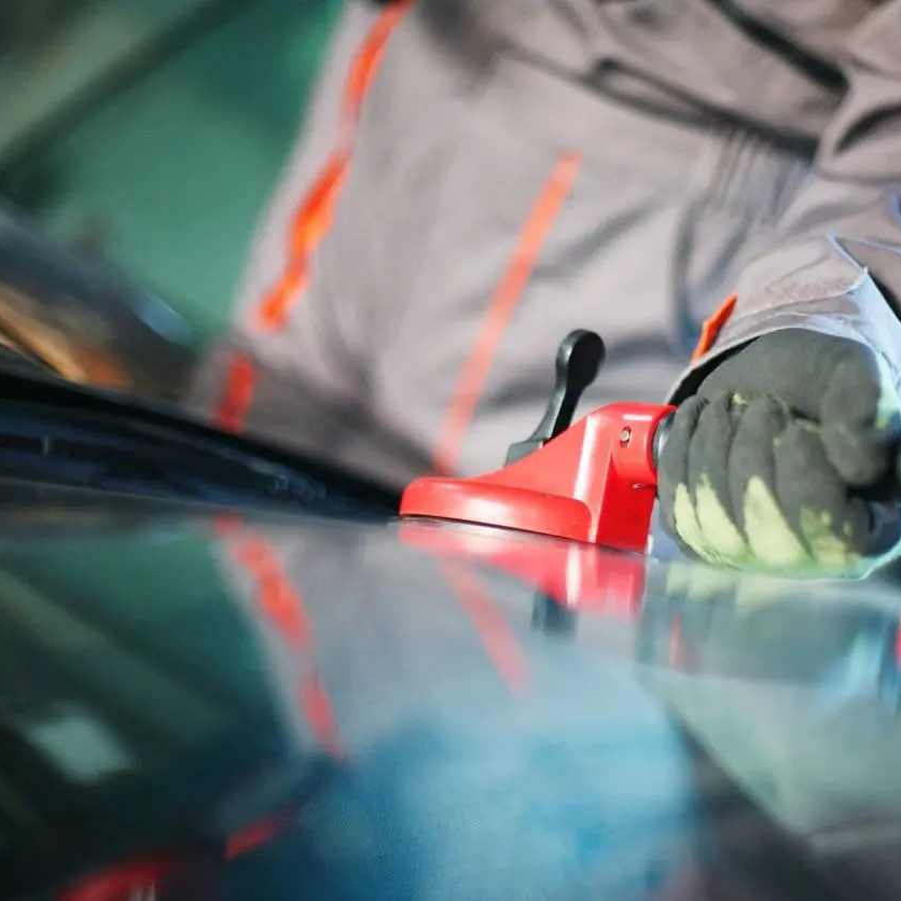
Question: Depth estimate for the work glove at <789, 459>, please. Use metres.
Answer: I'd estimate 0.612 m.

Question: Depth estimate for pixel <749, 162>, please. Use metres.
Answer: I'd estimate 0.956 m.

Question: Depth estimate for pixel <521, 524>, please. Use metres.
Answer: I'd estimate 0.715 m.

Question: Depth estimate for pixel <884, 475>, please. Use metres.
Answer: I'd estimate 0.603 m.

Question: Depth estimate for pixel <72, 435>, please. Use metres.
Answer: I'd estimate 0.714 m.

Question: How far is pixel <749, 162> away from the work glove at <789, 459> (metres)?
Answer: About 0.392 m apart.

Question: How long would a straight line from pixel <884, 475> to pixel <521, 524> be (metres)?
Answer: About 0.190 m.

